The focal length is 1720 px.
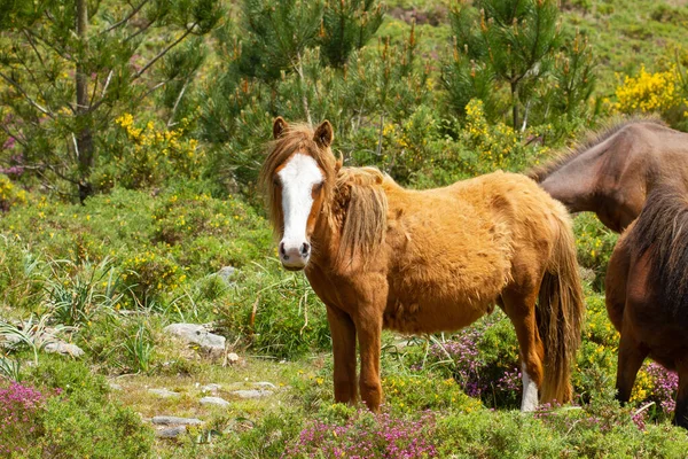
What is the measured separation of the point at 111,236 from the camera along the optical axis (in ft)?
68.7

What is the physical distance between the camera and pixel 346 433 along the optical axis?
28.0 feet

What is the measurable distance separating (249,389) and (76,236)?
6.32 metres

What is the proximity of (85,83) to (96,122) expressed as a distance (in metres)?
0.92

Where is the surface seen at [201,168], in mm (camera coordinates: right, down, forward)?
(-2458, -1056, 29594)

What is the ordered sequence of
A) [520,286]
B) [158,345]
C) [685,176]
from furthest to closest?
[685,176] → [158,345] → [520,286]

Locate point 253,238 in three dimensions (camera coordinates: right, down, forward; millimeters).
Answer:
(-1078, 103, 20578)

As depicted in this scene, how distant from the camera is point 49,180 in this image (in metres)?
33.3

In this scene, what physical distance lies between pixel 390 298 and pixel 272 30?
1735cm

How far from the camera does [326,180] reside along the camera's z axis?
936cm

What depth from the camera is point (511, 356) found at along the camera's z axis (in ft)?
44.5

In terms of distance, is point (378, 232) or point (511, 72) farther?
point (511, 72)

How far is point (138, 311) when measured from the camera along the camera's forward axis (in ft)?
50.0

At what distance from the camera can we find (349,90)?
2523 cm

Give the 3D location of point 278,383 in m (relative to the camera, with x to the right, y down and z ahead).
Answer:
(-0.53, 1.23, 13.69)

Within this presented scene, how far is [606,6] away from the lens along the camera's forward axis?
243 ft

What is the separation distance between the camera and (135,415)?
381 inches

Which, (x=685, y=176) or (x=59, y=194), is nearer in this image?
(x=685, y=176)

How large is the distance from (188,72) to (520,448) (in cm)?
2204

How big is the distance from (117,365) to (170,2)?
12.3 metres

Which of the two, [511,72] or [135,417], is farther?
[511,72]

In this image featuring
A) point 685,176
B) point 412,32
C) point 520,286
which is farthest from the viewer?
point 412,32

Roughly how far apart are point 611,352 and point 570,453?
490cm
